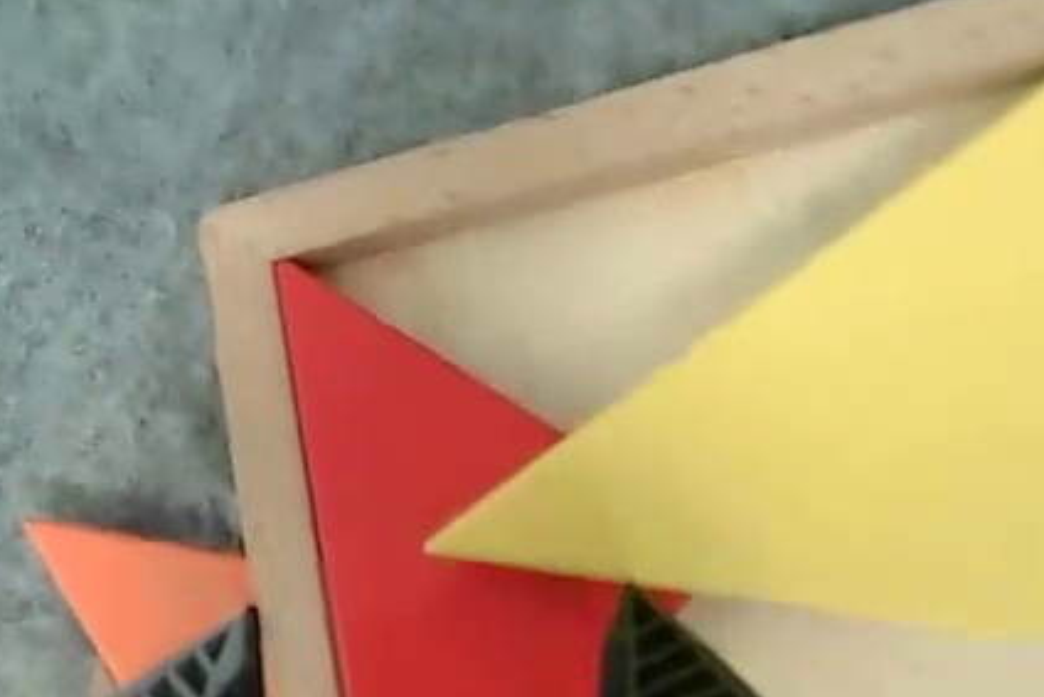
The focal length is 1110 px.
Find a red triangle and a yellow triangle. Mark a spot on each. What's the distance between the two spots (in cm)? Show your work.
Red triangle: pixel (427, 680), depth ~ 14.7 cm
Yellow triangle: pixel (870, 437), depth ~ 13.7 cm
Offset across the image ~ 6.2 cm
Depth offset = 14.7 - 13.7 = 1.0 cm
Straight-line distance = sqrt(offset across the image**2 + depth offset**2) = sqrt(6.2**2 + 1.0**2) = 6.3 cm
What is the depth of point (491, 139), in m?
0.15
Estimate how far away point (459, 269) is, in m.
0.16
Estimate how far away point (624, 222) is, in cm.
15.2
